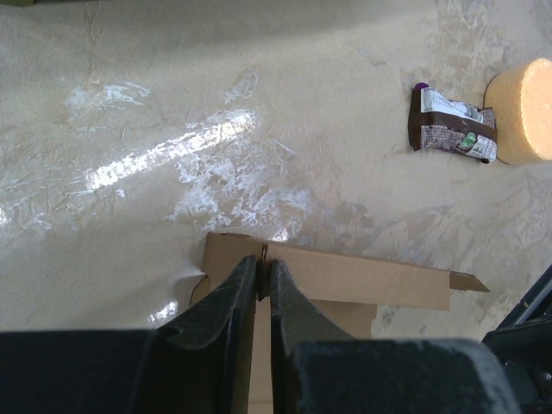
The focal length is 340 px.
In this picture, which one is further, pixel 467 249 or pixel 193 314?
pixel 467 249

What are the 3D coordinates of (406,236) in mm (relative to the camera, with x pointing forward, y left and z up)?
(304, -113, -24)

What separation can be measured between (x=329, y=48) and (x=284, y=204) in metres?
0.131

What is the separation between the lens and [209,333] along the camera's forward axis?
72mm

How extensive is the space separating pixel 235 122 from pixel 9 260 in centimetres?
14.7

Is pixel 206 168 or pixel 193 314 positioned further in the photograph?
pixel 206 168

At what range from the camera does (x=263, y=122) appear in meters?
0.236

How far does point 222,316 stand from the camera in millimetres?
83

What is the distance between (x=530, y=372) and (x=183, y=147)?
1.521 feet

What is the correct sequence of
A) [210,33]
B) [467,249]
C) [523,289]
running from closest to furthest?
[210,33]
[467,249]
[523,289]

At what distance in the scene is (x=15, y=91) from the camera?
0.169m

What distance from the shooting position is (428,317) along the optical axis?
31.8 cm

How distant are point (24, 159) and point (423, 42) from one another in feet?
1.091

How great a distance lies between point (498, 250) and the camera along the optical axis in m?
0.377

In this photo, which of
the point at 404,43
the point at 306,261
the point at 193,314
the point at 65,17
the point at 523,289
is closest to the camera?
the point at 193,314

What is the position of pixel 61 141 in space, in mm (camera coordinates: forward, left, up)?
(179, 118, 37)

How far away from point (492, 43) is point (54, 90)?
16.74 inches

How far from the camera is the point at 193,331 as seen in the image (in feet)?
0.236

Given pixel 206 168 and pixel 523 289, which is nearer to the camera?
pixel 206 168

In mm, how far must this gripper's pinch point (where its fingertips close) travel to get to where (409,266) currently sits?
90

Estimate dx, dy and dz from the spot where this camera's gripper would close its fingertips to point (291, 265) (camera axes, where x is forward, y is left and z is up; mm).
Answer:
(6, -13, -1)

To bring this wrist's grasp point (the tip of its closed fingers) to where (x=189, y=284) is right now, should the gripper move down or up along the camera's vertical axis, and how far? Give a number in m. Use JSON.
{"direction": "down", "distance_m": 0.022}

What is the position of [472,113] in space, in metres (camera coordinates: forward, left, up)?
(0.318, -0.182, 0.092)

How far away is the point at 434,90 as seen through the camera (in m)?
0.297

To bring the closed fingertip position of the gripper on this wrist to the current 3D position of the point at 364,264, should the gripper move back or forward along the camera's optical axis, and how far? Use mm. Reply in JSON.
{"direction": "forward", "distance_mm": 25}

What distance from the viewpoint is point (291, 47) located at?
0.248 metres

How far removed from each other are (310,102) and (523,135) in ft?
0.771
